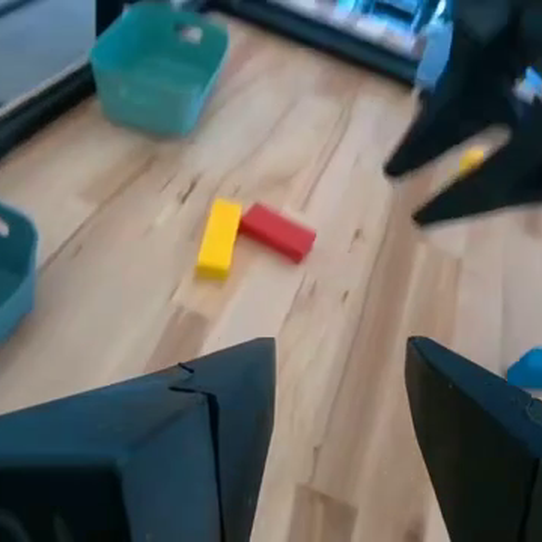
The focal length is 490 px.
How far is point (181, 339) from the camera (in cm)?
33.6
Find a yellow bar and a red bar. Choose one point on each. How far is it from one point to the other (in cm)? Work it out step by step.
Yellow bar: pixel (219, 238), depth ≈ 38.7 cm
Red bar: pixel (277, 234), depth ≈ 40.8 cm
Difference across the image ≈ 4.6 cm
Depth difference = 40.8 − 38.7 = 2.1 cm
Distance = √(difference across the image² + depth difference²) = √(4.6² + 2.1²) = 5.1 cm
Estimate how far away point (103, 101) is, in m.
0.452
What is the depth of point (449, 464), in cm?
8.2
